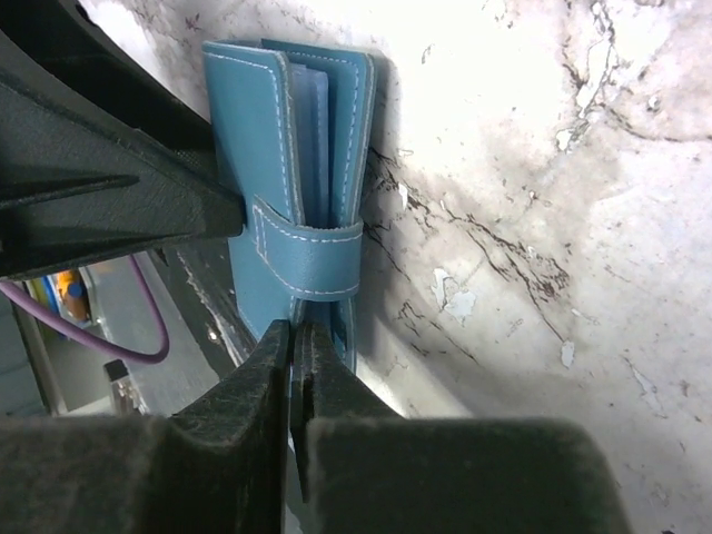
further back: the spot at pixel <139, 326> or the spot at pixel <711, 118>: The spot at pixel <139, 326>.
distance from camera to the spot at pixel <288, 353>: 4.8 inches.
the spot at pixel <480, 269> z-depth: 4.6 inches.
the spot at pixel <550, 63> depth value: 3.5 inches.
viewer distance to the spot at pixel <361, 106>: 4.6 inches.
